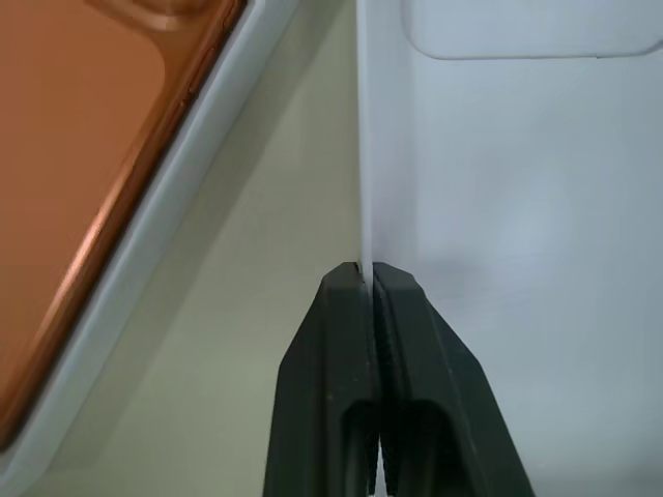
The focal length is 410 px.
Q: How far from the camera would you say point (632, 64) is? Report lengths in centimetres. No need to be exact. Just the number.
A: 11
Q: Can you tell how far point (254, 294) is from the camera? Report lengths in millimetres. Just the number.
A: 122
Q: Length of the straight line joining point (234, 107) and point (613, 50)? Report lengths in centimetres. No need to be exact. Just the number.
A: 11
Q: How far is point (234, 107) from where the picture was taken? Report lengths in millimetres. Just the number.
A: 113
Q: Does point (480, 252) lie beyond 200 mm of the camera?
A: nope
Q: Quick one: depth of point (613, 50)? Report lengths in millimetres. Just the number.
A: 112
